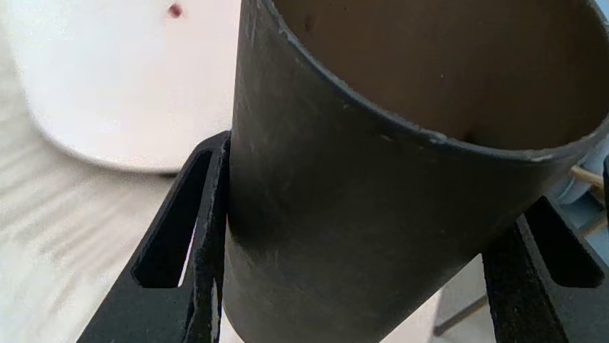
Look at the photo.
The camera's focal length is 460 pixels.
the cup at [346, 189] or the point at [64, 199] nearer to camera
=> cup at [346, 189]
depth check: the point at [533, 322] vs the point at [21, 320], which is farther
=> point at [21, 320]
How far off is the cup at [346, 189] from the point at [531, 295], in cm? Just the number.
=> 4.9
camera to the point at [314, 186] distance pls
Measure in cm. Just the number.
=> 8.9
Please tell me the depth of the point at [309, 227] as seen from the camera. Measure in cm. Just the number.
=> 9.9
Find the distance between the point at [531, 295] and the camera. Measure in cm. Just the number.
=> 9.9
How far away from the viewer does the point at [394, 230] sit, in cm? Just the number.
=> 9.0
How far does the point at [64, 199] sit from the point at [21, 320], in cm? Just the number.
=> 9.9
